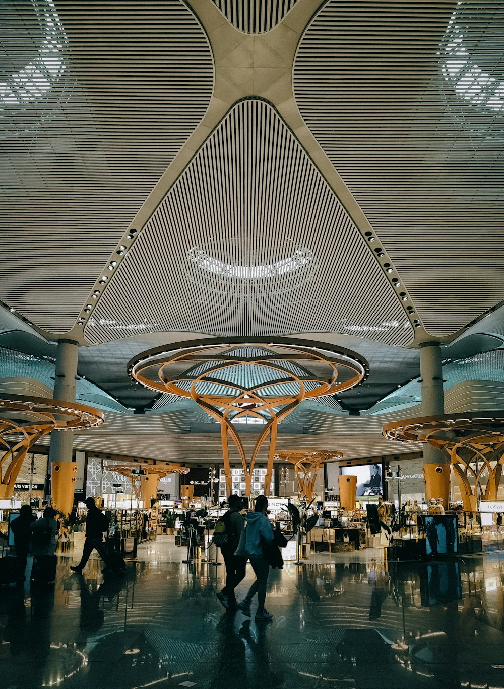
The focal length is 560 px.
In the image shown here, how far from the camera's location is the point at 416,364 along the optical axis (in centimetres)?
3372

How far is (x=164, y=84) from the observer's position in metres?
12.4

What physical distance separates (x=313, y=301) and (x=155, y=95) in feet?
38.5

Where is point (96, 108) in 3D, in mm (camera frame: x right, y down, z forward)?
(-3551, -5380, 12789)

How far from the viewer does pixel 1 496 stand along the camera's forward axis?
1978cm

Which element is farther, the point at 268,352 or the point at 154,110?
the point at 268,352

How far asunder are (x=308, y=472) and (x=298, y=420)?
3968 mm

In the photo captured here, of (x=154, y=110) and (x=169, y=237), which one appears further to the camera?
(x=169, y=237)

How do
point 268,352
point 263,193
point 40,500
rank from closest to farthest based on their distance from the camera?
1. point 263,193
2. point 40,500
3. point 268,352

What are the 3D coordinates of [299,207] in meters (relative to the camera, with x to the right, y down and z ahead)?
(1.43, -4.11, 16.84)

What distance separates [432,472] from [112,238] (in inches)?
644

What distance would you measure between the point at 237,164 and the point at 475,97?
20.0 ft

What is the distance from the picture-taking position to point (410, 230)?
56.3 ft

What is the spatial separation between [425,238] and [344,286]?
4131mm

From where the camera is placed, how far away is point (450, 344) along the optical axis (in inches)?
1013

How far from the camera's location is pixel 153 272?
65.4 feet

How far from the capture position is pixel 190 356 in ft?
53.3

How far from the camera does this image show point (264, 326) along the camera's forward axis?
25438 mm

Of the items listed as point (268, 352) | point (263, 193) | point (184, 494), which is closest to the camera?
point (263, 193)

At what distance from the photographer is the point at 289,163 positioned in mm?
15203

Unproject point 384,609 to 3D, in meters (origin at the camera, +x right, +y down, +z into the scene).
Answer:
(1.69, 3.37, 7.15)

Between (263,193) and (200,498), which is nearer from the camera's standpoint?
(263,193)

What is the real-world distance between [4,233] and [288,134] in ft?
30.0
